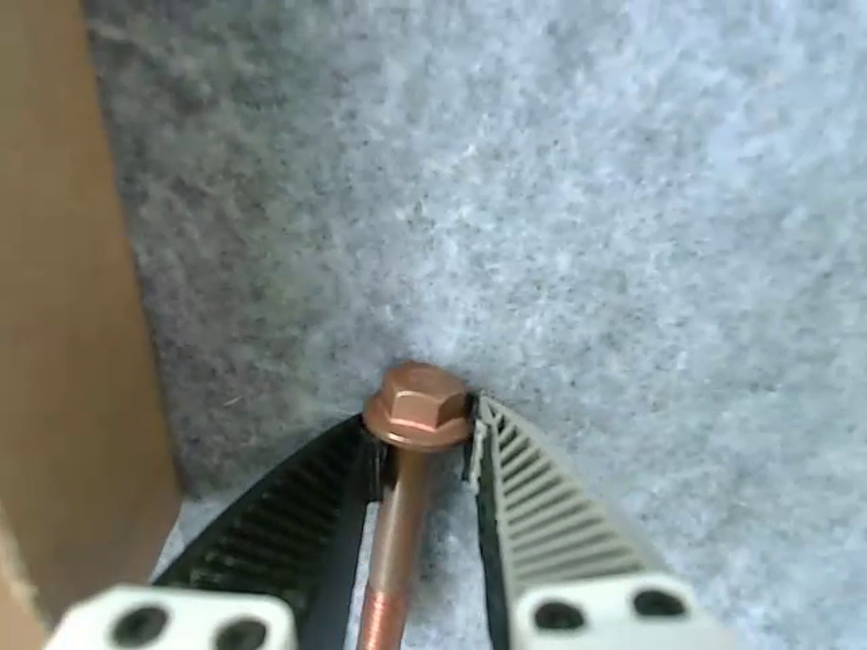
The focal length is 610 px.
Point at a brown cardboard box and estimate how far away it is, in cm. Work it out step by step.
Position in the image: (88, 486)
Endpoints: (89, 58), (89, 593)
Apparent size = 593 - 58 = 535 px
Real size: about 8.2 cm
Depth = focal length * real size / apparent size = 610 * 8.2 / 535 = 9.3 cm
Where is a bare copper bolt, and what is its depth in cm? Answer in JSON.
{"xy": [416, 412], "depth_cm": 11.1}
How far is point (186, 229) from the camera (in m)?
0.10
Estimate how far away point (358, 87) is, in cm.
9.6
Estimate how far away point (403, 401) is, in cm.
11.0
